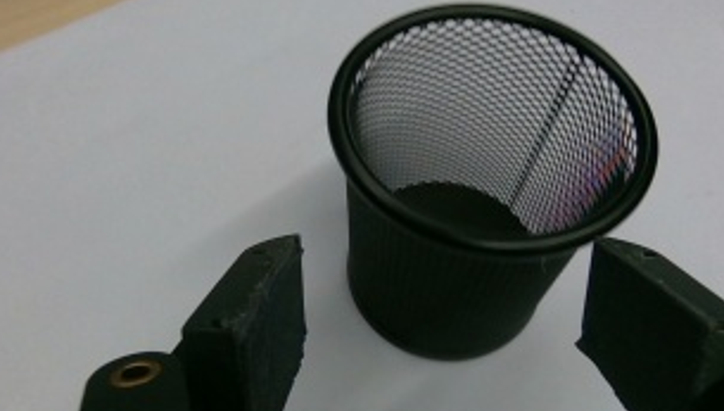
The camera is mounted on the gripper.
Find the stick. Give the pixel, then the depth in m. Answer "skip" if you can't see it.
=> skip
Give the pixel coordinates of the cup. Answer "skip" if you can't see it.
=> (x=433, y=298)
